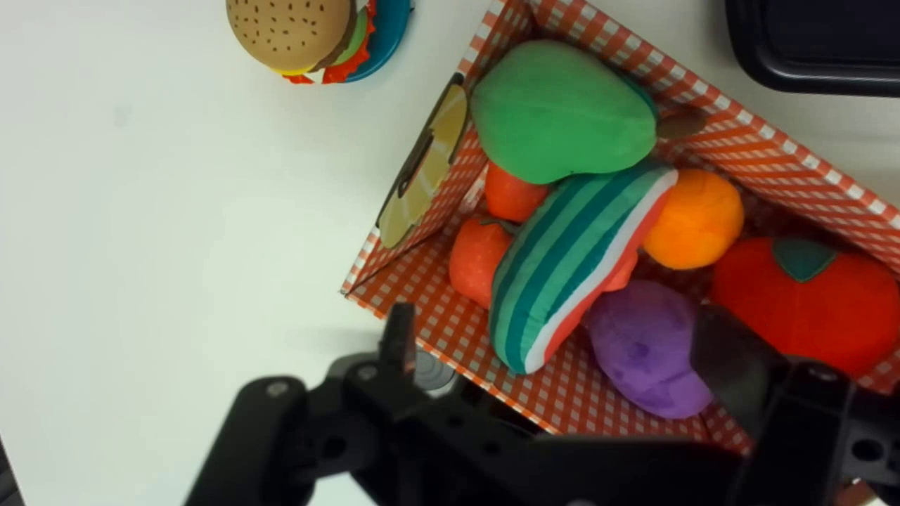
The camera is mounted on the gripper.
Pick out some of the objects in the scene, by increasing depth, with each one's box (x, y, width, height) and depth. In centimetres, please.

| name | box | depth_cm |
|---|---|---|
| green plush pear | [471, 40, 185, 144] | 21.6 |
| red plush tomato | [710, 238, 190, 139] | 23.4 |
| red checkered box | [342, 0, 558, 450] | 24.3 |
| black tray | [725, 0, 175, 97] | 25.9 |
| orange plush fruit | [643, 169, 101, 101] | 26.9 |
| toy hamburger | [226, 0, 150, 84] | 27.0 |
| orange plush fruit | [484, 162, 65, 61] | 28.3 |
| orange plush fruit | [449, 216, 64, 93] | 29.3 |

